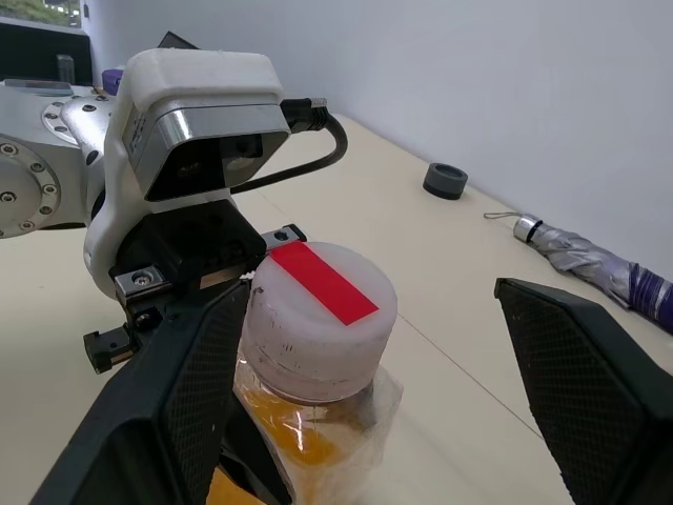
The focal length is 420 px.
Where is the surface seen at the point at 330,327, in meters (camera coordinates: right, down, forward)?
(0.000, 0.020, 0.108)

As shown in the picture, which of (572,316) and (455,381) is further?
(455,381)

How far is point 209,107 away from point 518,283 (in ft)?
0.313

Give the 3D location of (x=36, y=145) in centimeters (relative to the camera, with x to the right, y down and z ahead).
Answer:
(-12.9, -4.7, 18.0)

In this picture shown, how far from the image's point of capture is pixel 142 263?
0.157 meters

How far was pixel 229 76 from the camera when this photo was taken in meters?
0.124

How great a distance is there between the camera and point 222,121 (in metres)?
0.120

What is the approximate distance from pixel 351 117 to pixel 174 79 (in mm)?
866

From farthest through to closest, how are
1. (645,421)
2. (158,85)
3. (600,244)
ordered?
1. (600,244)
2. (158,85)
3. (645,421)

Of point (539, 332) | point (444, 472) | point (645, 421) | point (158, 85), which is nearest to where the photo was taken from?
point (645, 421)

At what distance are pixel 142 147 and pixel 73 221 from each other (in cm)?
11.5

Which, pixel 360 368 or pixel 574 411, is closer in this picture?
pixel 574 411

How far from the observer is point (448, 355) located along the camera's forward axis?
35.2 centimetres

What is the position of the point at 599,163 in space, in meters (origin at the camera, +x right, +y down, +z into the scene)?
(0.386, -0.127, 0.589)

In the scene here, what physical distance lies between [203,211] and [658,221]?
623 millimetres

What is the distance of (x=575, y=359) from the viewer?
72 mm

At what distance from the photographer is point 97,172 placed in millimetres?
184

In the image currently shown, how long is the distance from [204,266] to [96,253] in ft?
0.178

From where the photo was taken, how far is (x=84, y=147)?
0.608ft

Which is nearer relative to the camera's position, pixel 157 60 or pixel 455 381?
pixel 157 60

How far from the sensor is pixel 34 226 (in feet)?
0.661

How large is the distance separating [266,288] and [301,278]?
0.038ft

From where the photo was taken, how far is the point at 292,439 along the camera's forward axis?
120mm
